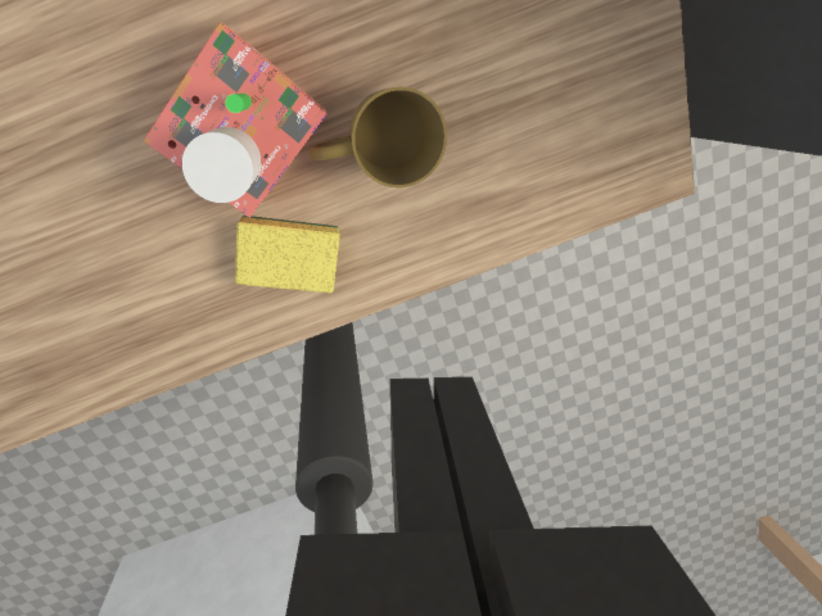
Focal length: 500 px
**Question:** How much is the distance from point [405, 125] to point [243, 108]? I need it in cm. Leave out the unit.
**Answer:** 15.6

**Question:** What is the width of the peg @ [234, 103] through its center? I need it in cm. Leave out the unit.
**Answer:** 1.1

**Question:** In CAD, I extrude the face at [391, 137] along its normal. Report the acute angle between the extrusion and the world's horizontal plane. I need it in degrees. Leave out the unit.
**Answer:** 90

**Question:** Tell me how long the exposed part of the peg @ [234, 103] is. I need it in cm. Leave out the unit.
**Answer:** 4.3

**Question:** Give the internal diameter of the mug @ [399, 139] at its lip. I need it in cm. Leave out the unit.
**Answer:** 6.7

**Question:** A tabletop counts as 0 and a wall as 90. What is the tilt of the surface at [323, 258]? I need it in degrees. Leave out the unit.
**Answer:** 0

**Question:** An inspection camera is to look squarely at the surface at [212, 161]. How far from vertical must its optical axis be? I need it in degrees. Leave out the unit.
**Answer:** 0

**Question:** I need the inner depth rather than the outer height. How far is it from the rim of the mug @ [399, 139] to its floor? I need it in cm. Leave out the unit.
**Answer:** 7.0

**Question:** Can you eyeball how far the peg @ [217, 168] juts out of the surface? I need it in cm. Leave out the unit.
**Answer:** 4.8

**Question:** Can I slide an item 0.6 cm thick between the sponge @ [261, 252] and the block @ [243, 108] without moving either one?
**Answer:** yep

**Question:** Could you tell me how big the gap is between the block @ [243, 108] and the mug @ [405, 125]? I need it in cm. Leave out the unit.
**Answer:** 0.6

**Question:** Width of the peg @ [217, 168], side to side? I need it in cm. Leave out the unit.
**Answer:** 4.6

